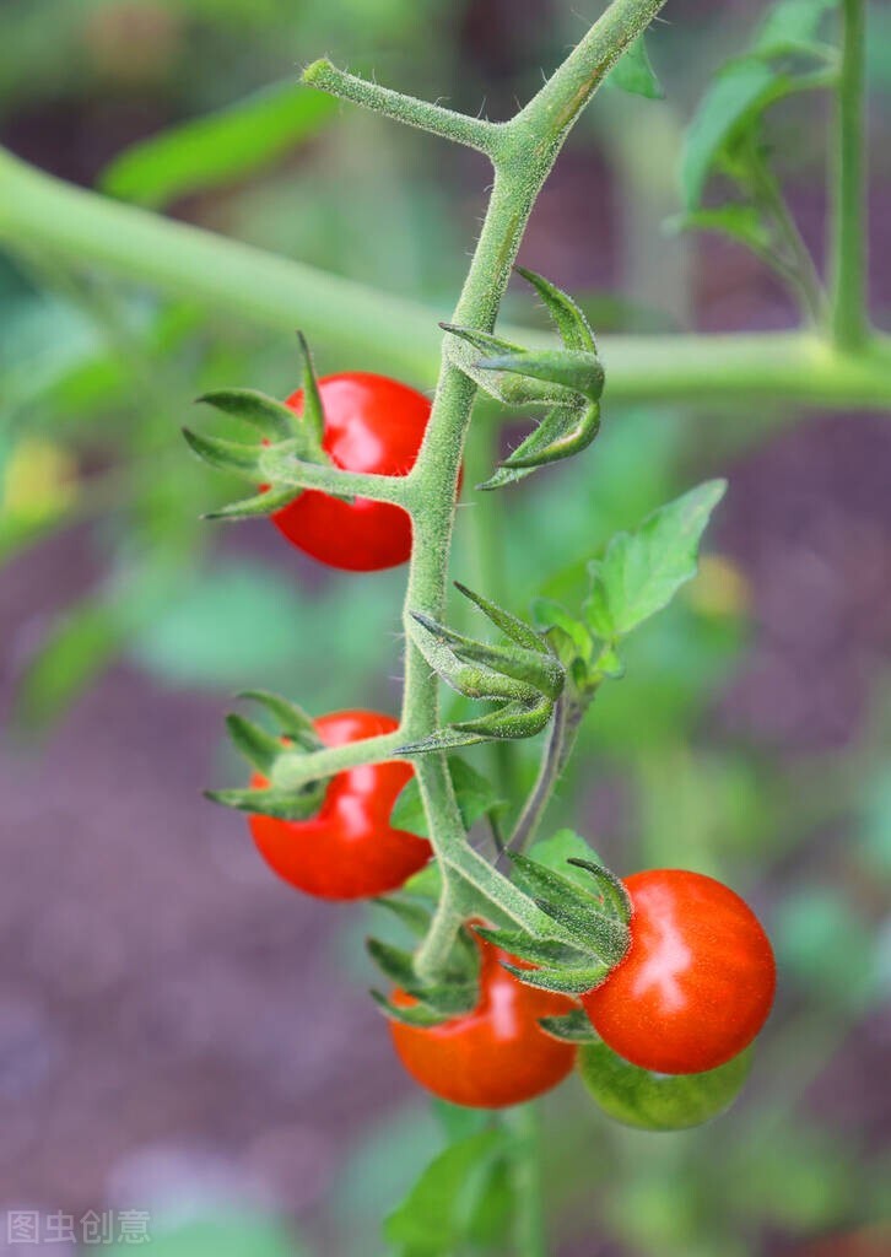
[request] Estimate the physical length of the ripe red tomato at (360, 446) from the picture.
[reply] The length of the ripe red tomato at (360, 446) is about 2.7 centimetres.
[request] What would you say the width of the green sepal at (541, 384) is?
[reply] From the image, the width of the green sepal at (541, 384) is estimated at 2.2 centimetres.
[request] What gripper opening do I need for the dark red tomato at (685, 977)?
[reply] A grasp on the dark red tomato at (685, 977) requires a jaw opening of about 2.6 centimetres.
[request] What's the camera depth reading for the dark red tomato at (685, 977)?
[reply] Seen from the camera, the dark red tomato at (685, 977) lies at a depth of 28.8 centimetres.
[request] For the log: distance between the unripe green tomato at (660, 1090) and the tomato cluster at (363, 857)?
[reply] The real-world distance between the unripe green tomato at (660, 1090) and the tomato cluster at (363, 857) is approximately 5.3 centimetres.
